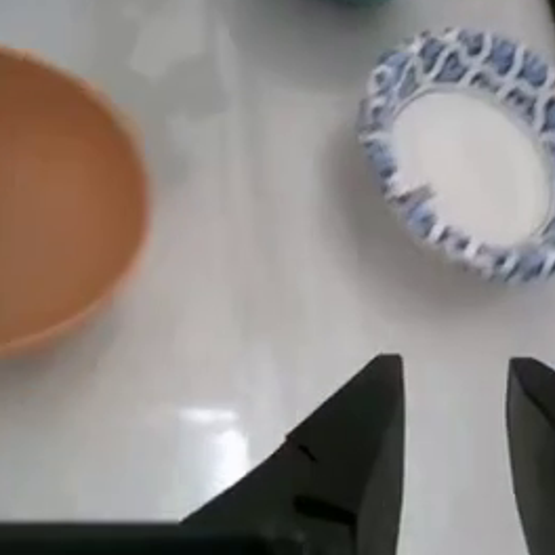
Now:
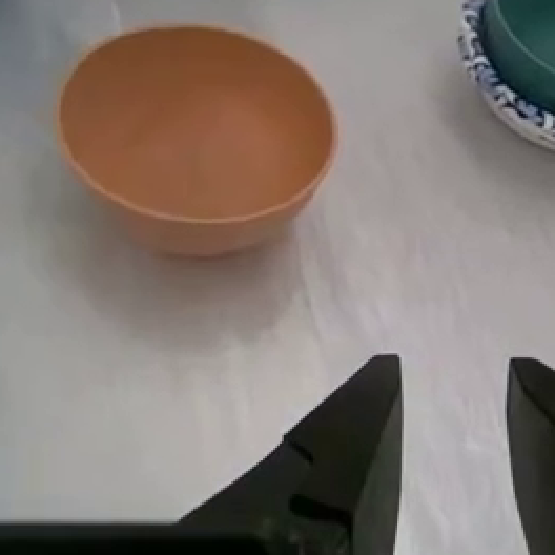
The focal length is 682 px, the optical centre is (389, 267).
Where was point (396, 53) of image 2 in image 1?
[291, 91]
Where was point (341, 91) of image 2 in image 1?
[206, 133]
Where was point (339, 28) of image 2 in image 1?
[229, 45]
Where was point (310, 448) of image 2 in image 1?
on the gripper
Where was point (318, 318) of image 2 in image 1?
[84, 446]
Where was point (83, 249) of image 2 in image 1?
out of view
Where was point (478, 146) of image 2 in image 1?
[356, 230]
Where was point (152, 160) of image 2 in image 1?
out of view
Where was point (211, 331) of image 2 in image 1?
out of view
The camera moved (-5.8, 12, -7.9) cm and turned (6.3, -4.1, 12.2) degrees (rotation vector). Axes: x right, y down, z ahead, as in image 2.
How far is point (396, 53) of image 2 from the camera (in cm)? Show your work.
In image 1: (291, 91)
Lens distortion: small
Without the rotation = (291, 91) rotated by (-6.3, 4.1, -12.2) degrees = (316, 188)
Disparity in y = 188 - 53 = 135 px
Pixels from centre = 188 - 267 = -79 px
Depth = (focal length * move down - pixels from centre * move ahead) / disparity = (682 * 12 - (-79) * (-7.9)) / 135 = (8184 - 624.1) / 135 = 7559.9 / 135 = 56.0 cm
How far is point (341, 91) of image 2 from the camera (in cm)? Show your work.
In image 1: (206, 133)
Lens distortion: small
Without the rotation = (206, 133) rotated by (-6.3, 4.1, -12.2) degrees = (244, 246)
Disparity in y = 246 - 91 = 155 px
Pixels from centre = 246 - 267 = -21 px
Depth = (focal length * move down - pixels from centre * move ahead) / disparity = (682 * 12 - (-21) * (-7.9)) / 155 = (8184 - 165.9) / 155 = 8018.1 / 155 = 51.7 cm
